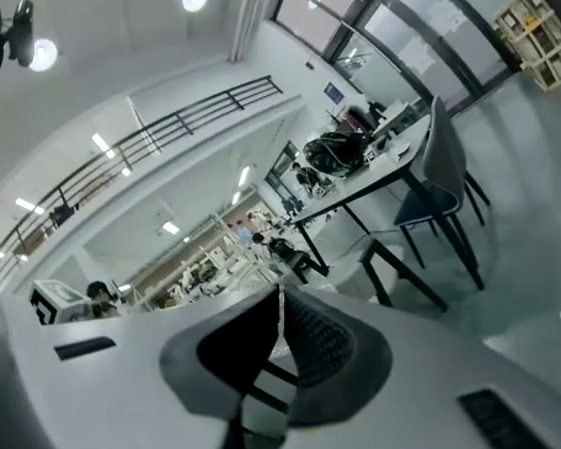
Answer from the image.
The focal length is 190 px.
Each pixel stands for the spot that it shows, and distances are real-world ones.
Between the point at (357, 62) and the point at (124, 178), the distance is 15.4 feet.
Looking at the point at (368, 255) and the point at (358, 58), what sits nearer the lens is the point at (368, 255).
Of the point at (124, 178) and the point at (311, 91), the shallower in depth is the point at (124, 178).
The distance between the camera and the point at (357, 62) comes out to 8.7 feet.
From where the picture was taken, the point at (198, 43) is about 10.5 feet away.
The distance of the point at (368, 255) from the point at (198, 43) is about 19.2 feet.
